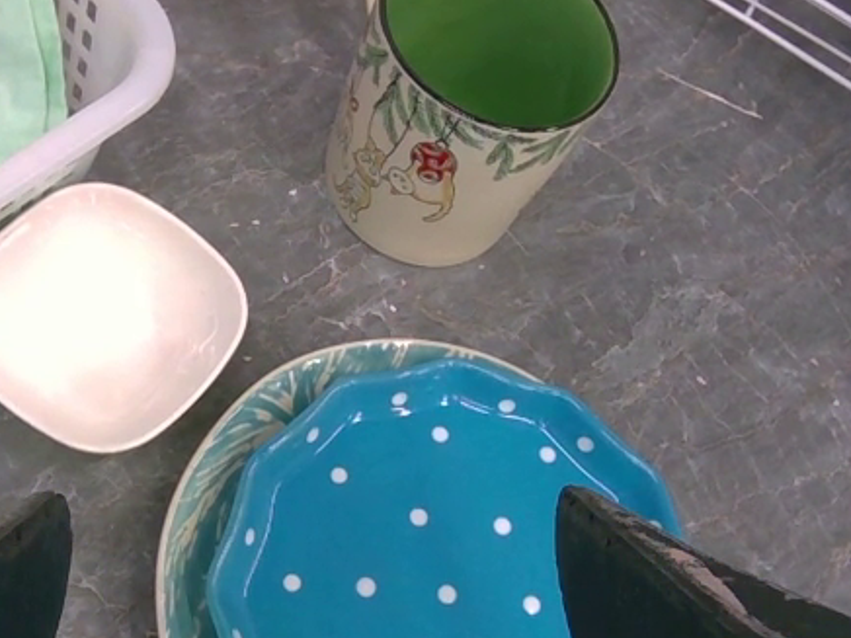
[request] In camera-relative terms, what left/right, up/down and forward/back movement carries the small square white bowl at (96, 305) to the position of the beige mug at (481, 79)? Answer in centimetres.
[reply] right 17 cm, then up 11 cm, then forward 4 cm
[request] Where the blue white-dotted plate at (383, 586) is the reference, is the small square white bowl at (96, 305) right or left of it in the photo?
[reply] left
[request] If the small square white bowl at (96, 305) is your reference, is the blue white-dotted plate at (383, 586) up or down in this image?
[reply] down
[request] Would the gripper's fingertips be short of the blue white-dotted plate at (383, 586) after a 4 cm push forward? Yes or no?
[reply] yes
